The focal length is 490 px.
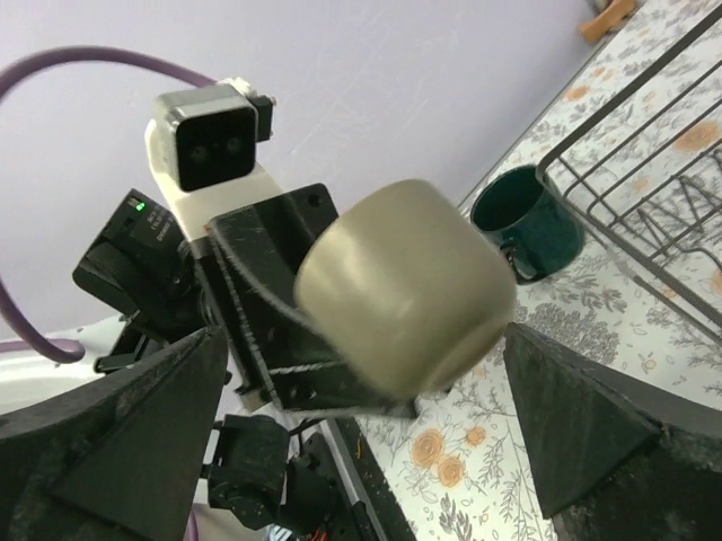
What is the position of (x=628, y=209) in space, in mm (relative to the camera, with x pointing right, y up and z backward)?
(263, 60, -474)

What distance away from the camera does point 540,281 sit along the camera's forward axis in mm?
506

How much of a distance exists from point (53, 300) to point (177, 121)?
0.58 meters

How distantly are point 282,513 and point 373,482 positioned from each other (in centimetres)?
9.6

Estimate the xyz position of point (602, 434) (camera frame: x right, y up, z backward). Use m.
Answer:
(0.044, -0.030, -0.086)

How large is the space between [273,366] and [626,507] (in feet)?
0.57

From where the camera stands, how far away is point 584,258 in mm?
483

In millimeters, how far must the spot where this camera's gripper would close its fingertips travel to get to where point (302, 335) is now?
76

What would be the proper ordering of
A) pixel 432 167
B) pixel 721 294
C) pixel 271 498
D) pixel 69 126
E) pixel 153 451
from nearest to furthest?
pixel 153 451
pixel 721 294
pixel 271 498
pixel 69 126
pixel 432 167

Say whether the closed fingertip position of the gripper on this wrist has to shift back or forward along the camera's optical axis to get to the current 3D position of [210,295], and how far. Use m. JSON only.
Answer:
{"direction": "forward", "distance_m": 0.089}

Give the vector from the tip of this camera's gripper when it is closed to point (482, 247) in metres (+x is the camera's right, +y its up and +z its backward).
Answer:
(0.037, 0.027, -0.003)

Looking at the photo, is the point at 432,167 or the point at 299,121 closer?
the point at 299,121

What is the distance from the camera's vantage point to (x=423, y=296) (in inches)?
5.41

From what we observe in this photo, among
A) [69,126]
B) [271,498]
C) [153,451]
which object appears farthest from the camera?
[69,126]

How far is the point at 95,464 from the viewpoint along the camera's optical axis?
0.08m

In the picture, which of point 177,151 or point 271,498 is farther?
point 271,498

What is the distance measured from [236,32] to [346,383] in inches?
22.51

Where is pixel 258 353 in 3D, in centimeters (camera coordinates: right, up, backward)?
(-4.8, -3.9, -22.9)

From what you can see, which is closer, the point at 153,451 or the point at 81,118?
the point at 153,451

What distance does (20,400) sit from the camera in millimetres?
364

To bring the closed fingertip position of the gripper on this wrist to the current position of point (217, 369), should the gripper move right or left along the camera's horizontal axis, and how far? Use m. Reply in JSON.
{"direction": "left", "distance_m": 0.043}

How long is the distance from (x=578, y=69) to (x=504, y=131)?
0.14 metres

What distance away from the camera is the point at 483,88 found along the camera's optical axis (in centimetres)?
75.2

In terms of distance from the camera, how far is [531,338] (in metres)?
0.13

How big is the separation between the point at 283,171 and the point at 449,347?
0.60 meters

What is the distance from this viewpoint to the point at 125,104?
616 mm

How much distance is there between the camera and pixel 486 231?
1.571 ft
